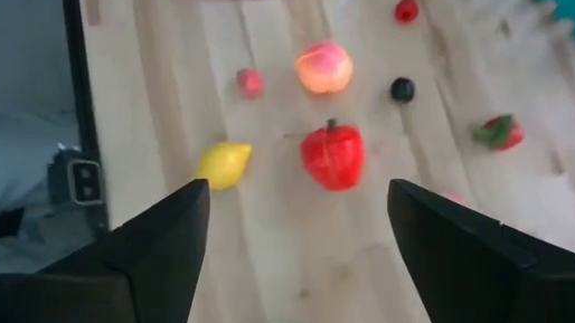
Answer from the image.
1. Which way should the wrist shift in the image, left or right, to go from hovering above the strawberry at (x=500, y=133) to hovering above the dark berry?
Left.
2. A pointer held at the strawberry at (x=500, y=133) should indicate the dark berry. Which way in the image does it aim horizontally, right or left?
Left.
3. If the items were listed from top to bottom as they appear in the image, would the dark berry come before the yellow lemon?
Yes.
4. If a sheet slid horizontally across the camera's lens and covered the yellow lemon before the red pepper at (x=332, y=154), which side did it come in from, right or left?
Left.
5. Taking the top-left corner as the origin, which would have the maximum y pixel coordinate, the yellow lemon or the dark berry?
The yellow lemon.
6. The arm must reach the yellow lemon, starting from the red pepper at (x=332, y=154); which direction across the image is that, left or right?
Left.
